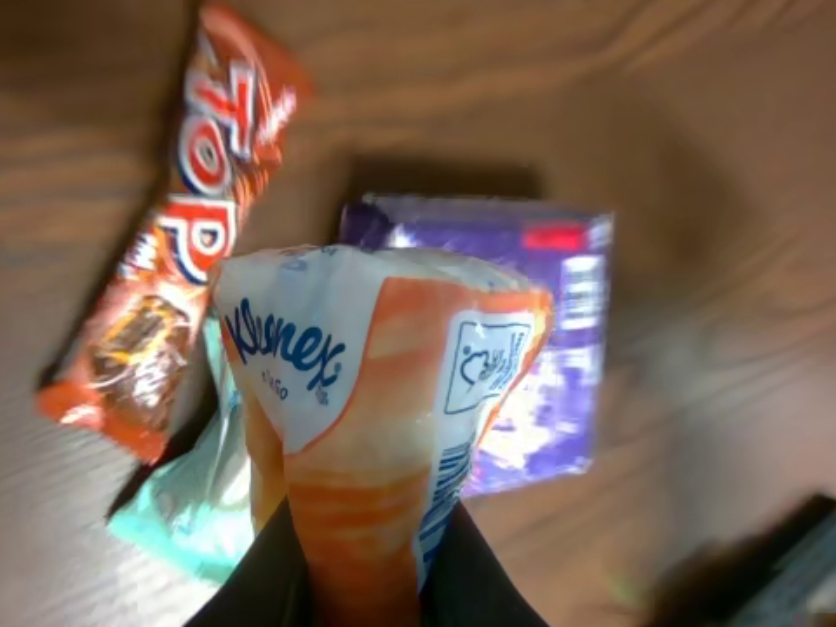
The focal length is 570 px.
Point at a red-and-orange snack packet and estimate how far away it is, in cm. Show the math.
Pixel: (110, 392)
Opposite edges: (98, 428), (264, 37)
Size in the image = √((264 - 98)² + (428 - 37)²) = 425 px
True size ≈ 17.3 cm
Distance = focal length × true size / size in the image = 570 × 17.3 / 425 = 23.2 cm
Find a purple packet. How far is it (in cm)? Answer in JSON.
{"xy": [544, 241], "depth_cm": 24.9}
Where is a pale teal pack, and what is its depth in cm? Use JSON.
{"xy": [183, 519], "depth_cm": 22.3}
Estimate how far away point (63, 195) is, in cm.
21.9
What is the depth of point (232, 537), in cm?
22.6
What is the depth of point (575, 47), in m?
0.310
